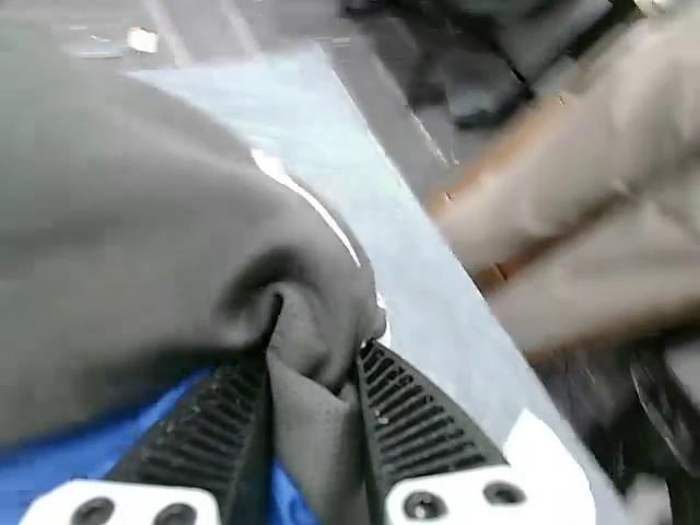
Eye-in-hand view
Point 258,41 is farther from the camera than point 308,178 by 1.1 m.
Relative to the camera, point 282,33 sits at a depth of 1.6 m.
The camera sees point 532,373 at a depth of 0.4 m.
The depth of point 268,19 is 1.6 m.
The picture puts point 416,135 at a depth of 1.6 m.
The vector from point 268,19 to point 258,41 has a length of 0.1 m.
